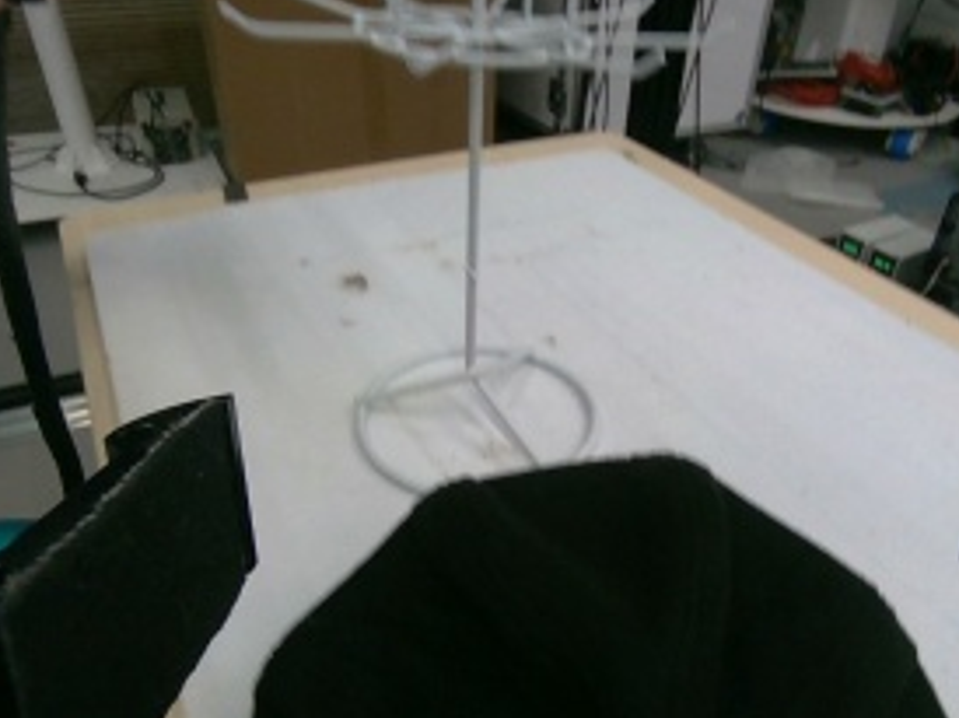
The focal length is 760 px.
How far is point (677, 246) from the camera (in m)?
0.627
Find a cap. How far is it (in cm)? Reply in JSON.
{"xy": [607, 649], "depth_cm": 19.4}
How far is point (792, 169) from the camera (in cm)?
262.2
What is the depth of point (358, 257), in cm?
59.0
